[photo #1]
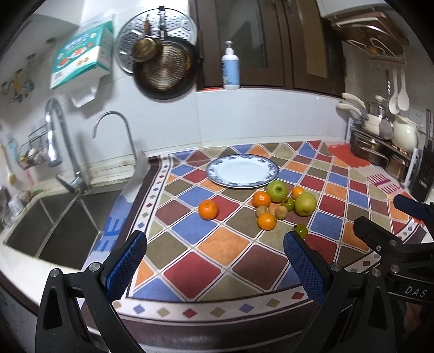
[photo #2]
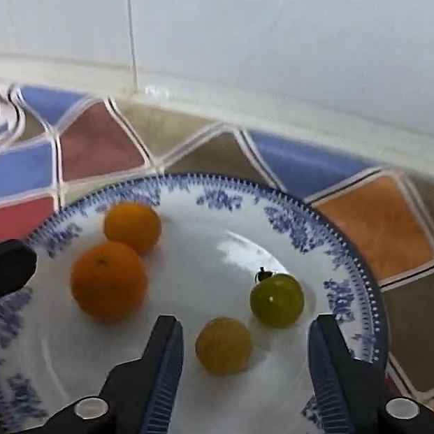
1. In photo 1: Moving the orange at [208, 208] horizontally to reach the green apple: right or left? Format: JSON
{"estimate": "right"}
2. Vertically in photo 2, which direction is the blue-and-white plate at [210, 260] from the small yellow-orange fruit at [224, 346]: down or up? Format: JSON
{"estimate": "up"}
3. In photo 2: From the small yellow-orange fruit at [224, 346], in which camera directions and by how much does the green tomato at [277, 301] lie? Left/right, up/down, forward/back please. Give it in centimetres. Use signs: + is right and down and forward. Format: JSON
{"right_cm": 3, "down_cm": -2, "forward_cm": 3}
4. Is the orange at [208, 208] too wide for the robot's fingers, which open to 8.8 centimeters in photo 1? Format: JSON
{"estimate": false}
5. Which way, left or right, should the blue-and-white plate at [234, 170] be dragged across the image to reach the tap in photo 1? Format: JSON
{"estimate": "left"}
